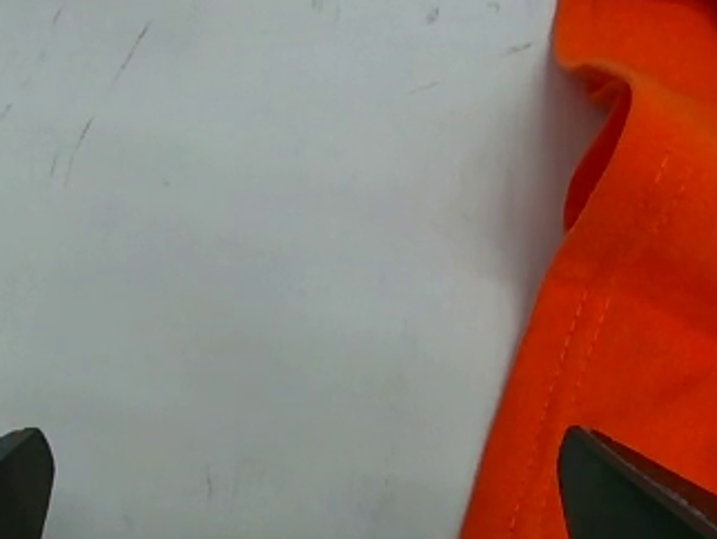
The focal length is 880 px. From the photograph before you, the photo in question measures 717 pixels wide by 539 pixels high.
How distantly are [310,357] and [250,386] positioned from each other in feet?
0.06

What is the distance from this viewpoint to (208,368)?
215 mm

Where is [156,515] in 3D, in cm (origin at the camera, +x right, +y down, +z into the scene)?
(-4.7, 5.7, 19.5)

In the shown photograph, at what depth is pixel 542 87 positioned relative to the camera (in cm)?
26.4

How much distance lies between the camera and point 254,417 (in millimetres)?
209

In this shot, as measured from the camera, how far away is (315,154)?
0.25 metres

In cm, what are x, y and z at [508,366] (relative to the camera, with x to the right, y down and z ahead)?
(3.7, 2.4, 21.8)

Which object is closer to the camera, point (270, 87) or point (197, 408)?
point (197, 408)

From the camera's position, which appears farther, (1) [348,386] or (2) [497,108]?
(2) [497,108]

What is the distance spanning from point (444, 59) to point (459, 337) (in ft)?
0.30

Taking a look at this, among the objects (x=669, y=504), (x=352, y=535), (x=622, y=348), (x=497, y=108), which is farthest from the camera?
(x=497, y=108)

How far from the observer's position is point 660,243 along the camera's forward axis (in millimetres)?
208

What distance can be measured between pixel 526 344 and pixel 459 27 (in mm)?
107

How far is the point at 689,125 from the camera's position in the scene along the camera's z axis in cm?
20.2

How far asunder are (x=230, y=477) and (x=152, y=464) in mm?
19

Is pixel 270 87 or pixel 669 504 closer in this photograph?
pixel 669 504

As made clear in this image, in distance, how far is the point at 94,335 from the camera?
218 mm

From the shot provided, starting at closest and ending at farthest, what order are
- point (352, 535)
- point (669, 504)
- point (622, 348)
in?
point (669, 504)
point (352, 535)
point (622, 348)

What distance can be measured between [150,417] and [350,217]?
0.249 feet

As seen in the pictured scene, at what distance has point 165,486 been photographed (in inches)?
7.83

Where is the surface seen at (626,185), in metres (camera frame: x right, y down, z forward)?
(0.060, -0.018, 0.202)

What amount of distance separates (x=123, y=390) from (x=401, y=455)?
7.0 cm

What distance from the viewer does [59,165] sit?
0.24m
